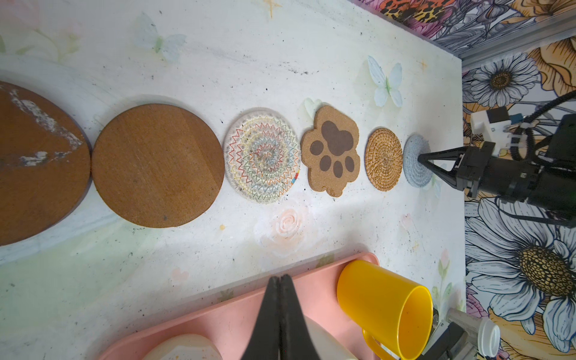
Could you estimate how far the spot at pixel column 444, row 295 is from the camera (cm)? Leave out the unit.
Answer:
49.9
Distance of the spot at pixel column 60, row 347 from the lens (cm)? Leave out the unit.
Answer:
16.5
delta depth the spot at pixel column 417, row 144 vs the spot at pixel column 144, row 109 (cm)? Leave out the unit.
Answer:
24.4
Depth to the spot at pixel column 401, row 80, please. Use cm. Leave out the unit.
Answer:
40.3
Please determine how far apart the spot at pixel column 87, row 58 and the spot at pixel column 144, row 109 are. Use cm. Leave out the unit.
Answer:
5.8
